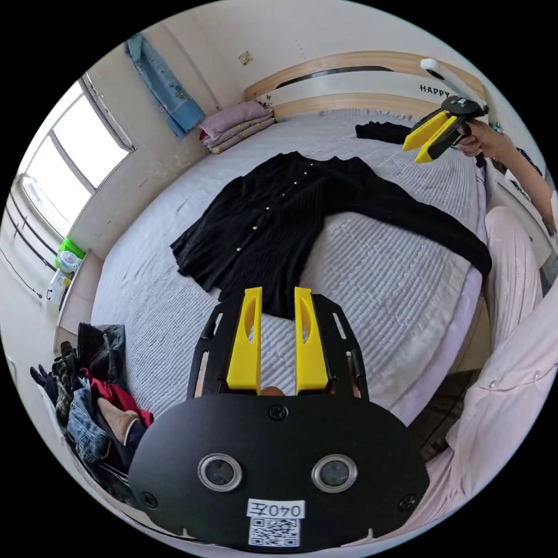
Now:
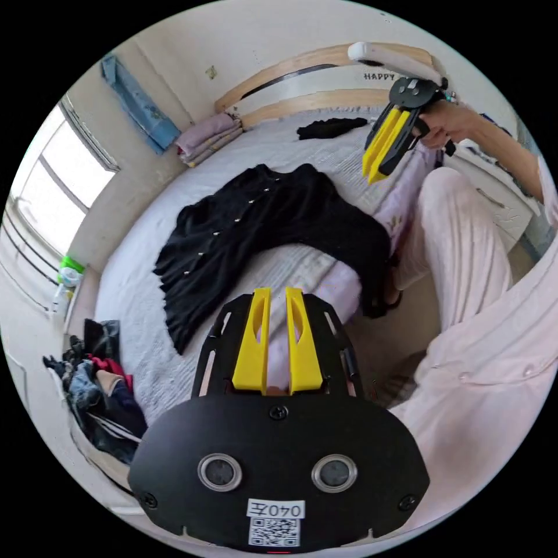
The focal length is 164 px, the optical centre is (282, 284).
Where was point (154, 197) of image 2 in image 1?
[169, 182]
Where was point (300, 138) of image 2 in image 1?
[358, 135]
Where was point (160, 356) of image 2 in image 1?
hidden
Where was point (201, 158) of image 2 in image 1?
[227, 144]
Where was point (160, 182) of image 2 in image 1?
[177, 167]
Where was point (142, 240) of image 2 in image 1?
[155, 227]
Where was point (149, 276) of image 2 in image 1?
[171, 275]
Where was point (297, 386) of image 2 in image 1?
on the gripper
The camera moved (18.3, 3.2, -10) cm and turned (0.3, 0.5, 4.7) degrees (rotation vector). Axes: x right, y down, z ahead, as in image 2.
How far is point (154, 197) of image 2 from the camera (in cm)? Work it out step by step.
Same point in image 1: (169, 182)
Lens distortion: too large to triangulate
Depth: about 138.5 cm
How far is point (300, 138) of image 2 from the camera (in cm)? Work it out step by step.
Same point in image 1: (358, 135)
Lens distortion: too large to triangulate
Depth: about 59.9 cm
